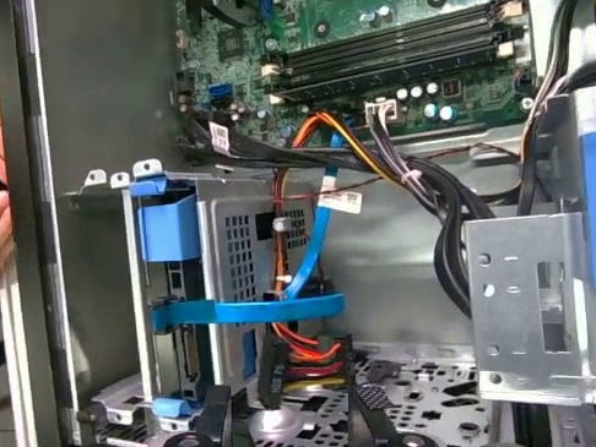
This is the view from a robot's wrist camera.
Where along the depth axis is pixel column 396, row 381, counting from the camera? Roughly 0.302 m
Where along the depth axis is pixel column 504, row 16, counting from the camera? Roughly 0.275 m
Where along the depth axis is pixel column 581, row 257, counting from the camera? Roughly 0.155 m
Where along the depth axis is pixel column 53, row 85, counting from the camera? Roughly 0.245 m
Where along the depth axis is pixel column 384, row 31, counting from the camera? Roughly 0.310 m
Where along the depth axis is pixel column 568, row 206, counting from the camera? Roughly 0.183 m
